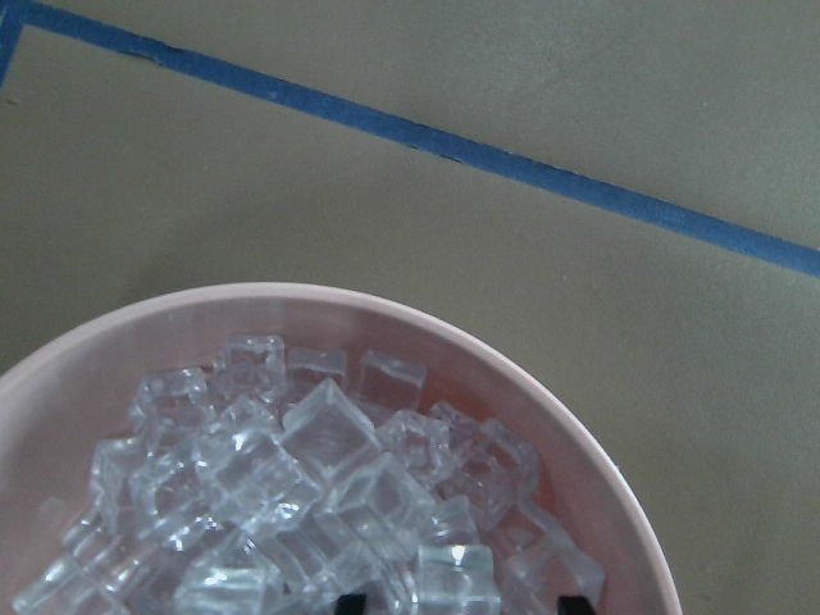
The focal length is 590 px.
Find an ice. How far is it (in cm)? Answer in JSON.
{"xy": [456, 583], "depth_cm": 15.7}
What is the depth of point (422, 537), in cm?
16.7
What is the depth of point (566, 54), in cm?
24.1
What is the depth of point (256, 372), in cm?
18.6
